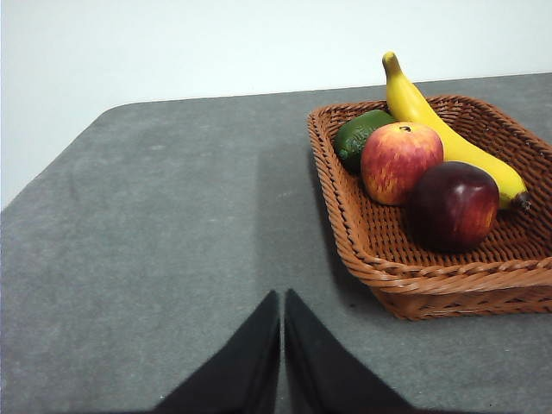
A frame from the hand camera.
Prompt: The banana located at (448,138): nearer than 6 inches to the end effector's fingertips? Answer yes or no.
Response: no

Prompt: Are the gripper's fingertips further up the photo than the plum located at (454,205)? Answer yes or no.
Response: No.

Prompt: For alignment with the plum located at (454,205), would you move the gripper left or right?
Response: In this image, the plum located at (454,205) sits on the gripper's right.

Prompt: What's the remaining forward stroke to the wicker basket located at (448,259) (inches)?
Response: The remaining forward travel before the fingers are even with the wicker basket located at (448,259) is 6.2 inches.

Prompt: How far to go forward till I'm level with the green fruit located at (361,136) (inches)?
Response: The fingertips would draw level with the green fruit located at (361,136) after a forward move of 11.1 inches.

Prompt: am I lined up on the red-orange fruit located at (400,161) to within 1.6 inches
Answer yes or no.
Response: no

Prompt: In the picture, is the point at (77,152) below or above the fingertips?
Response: In the picture, the point at (77,152) is above the fingertips.

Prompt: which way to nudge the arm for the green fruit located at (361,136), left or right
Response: To bring the tool in line with the green fruit located at (361,136), nudge it right.

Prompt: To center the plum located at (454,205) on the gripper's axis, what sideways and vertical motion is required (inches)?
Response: The sideways and vertical offset from the gripper's axis to the plum located at (454,205) is 4.6 inches right and 0.9 inches down.

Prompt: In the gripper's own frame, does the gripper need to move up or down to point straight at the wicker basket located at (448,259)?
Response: In gripper coordinates, pointing straight at the wicker basket located at (448,259) requires the gripper to move down.

